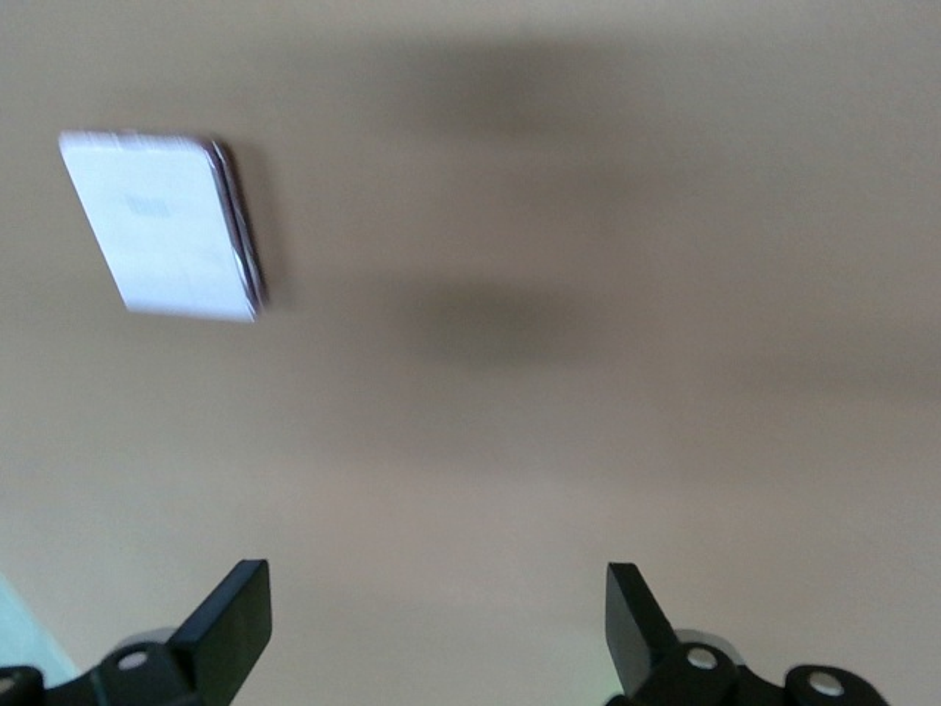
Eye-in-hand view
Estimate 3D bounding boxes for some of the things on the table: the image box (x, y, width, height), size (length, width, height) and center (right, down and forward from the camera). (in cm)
1. white rectangular box: [59, 131, 203, 190], [8.7, 7.4, 1.5], [-14.1, -5.9, 27.2] cm

